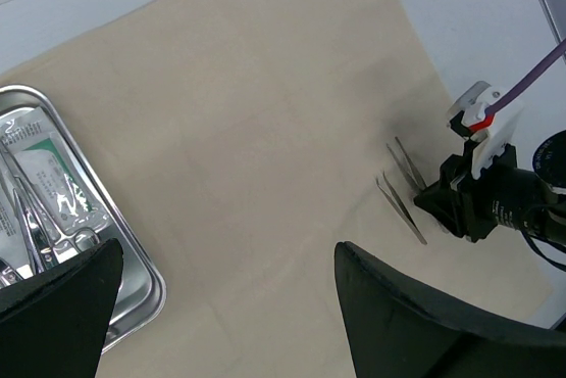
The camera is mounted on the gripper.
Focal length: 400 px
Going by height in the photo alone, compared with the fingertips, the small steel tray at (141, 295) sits lower.
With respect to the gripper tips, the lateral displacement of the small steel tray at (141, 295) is 3.8 inches left.
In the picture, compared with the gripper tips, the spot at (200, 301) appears lower.
